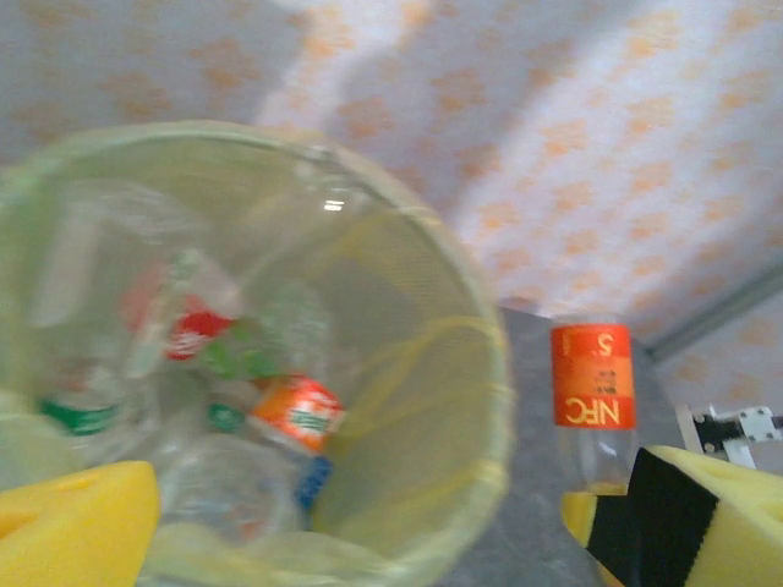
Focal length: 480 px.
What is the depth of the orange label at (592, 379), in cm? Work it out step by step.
Physical span ≈ 7.3 cm
Opposite edges: (590, 324), (595, 427)
Span in the image = √((595 − 590)² + (427 − 324)²) = 103 px
Distance = focal length × physical span / span in the image = 480 × 7.3 / 103 = 34.0 cm
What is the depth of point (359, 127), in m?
0.504
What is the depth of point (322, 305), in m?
0.389
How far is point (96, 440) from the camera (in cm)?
27.4
